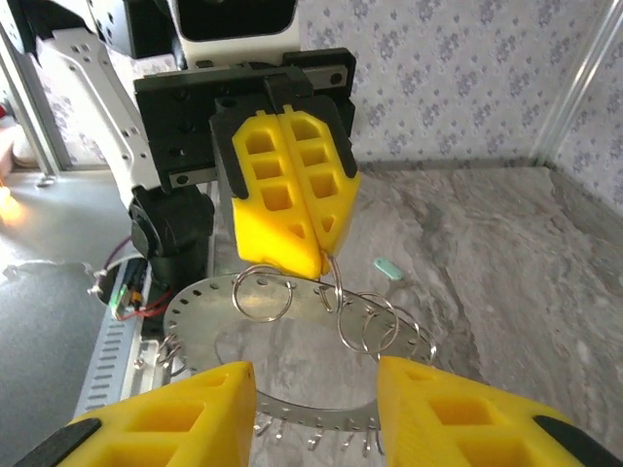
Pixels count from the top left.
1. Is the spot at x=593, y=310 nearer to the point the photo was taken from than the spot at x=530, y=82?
Yep.
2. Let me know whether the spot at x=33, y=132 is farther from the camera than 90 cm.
Nope.
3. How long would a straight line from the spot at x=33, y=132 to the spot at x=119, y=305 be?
Approximately 40.4 cm.
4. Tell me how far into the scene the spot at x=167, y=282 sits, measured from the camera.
Approximately 47.7 cm.
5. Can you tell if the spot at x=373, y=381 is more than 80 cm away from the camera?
Nope.
